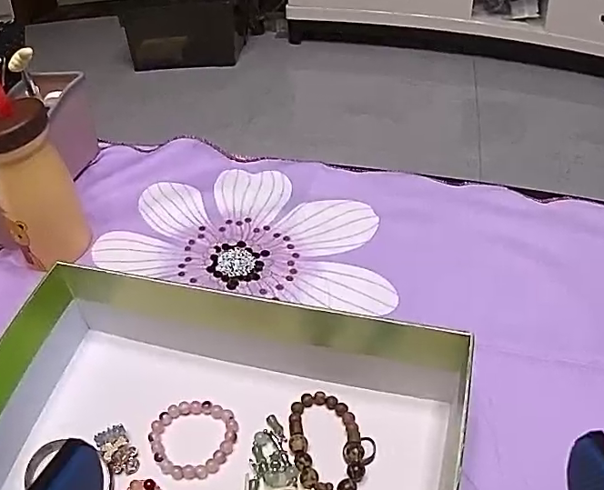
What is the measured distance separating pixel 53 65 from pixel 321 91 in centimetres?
109.2

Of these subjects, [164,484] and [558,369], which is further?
[558,369]

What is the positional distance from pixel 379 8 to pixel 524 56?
1.695ft

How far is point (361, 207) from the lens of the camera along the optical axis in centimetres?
50.0

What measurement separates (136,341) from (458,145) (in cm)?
118.4

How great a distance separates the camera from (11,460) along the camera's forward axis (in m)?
0.318

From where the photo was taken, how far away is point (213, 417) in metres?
0.348

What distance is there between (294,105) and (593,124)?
0.890 metres

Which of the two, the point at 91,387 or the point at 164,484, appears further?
the point at 91,387

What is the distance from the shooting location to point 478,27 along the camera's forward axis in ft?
5.413

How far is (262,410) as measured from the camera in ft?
1.151

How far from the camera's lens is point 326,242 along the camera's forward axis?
0.471 m

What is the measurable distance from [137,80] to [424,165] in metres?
1.006

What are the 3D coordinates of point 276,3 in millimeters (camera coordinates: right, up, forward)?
(-106, 904, 1956)

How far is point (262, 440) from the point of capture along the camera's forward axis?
1.085ft

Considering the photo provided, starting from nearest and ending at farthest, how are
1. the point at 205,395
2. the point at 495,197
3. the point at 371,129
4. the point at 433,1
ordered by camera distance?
the point at 205,395, the point at 495,197, the point at 371,129, the point at 433,1

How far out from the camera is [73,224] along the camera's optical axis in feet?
1.497

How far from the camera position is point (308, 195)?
1.698 ft

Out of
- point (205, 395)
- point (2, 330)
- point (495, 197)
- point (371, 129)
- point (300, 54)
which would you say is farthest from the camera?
point (300, 54)

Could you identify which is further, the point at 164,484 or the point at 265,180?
the point at 265,180

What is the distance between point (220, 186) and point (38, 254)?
0.598 ft

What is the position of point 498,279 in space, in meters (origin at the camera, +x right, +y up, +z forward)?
(0.156, -0.027, 0.428)

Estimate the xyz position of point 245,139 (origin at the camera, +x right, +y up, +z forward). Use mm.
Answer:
(-150, 277, 1449)
